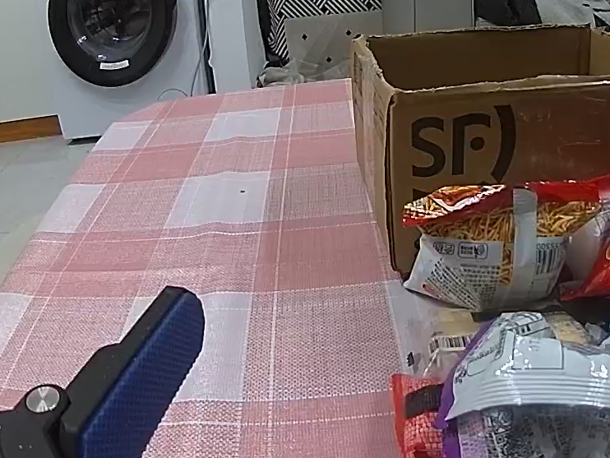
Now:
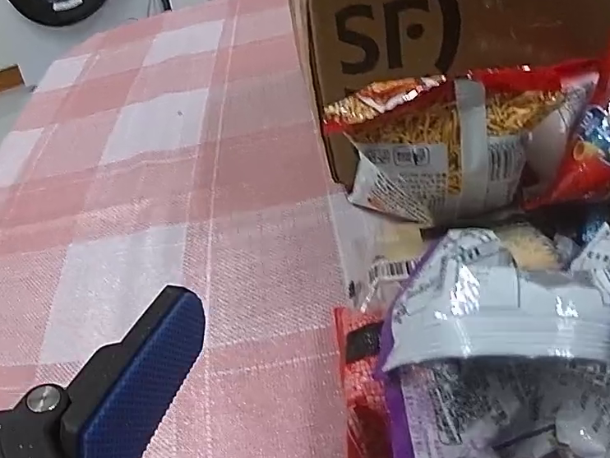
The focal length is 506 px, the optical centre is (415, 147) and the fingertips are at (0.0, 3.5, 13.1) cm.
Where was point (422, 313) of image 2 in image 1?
[483, 373]
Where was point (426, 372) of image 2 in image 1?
[483, 420]
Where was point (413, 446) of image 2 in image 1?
out of view
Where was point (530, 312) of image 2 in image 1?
[570, 372]
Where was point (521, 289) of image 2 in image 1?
[564, 354]
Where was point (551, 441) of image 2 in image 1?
out of view
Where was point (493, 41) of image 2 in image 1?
[542, 155]
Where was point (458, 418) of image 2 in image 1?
[508, 457]
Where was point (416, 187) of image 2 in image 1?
[473, 276]
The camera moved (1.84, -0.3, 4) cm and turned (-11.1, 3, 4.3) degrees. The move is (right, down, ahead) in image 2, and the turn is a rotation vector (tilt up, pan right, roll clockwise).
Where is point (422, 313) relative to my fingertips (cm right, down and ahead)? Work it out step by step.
Match in image 1: (483, 373)
Lens distortion: too large to triangulate
Depth by eye: about 14.4 cm
Right of the camera: about 0.2 cm
Down from the camera: about 4.9 cm
From the fingertips = (right, down, depth) - fingertips = (0.2, 4.9, 14.4) - (0.0, 3.5, 13.1) = (0.2, 1.4, 1.3) cm
Between the fingers? maybe
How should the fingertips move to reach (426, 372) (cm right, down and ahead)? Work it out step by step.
Match in image 1: (483, 420)
Lens distortion: too large to triangulate
Depth by eye: about 13.7 cm
Right of the camera: about 0.3 cm
Down from the camera: about 6.6 cm
From the fingertips = (right, down, depth) - fingertips = (0.3, 6.6, 13.7) - (0.0, 3.5, 13.1) = (0.3, 3.1, 0.6) cm
Between the fingers? no
